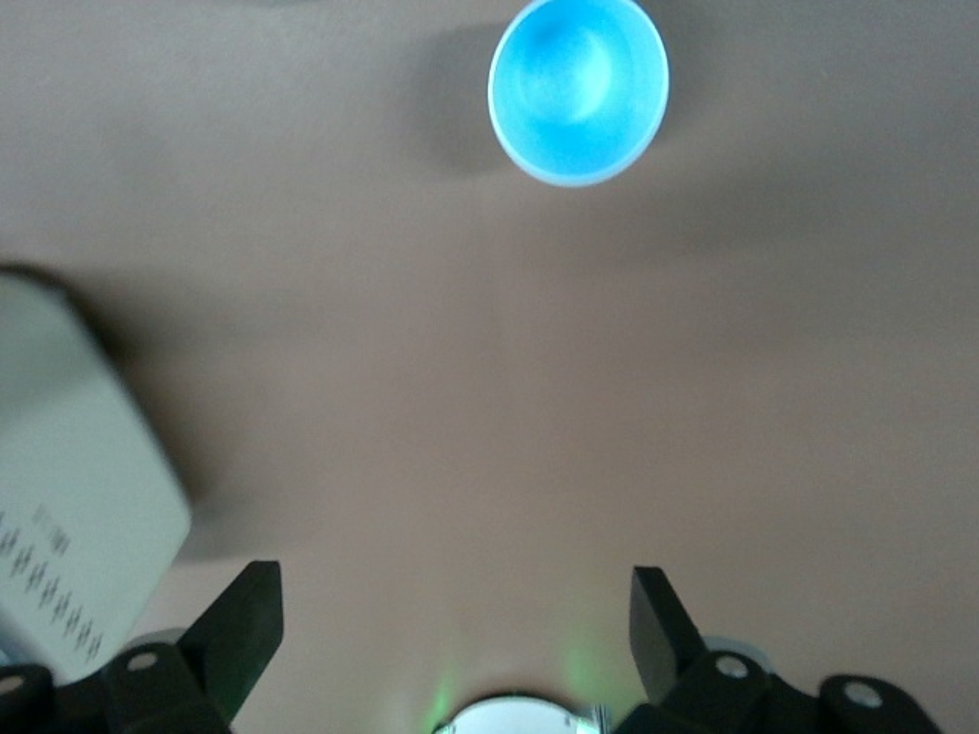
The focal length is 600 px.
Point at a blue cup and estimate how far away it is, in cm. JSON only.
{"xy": [578, 72], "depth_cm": 31.9}
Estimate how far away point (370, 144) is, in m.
0.344
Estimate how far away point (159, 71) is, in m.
0.324
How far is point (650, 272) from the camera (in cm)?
38.4
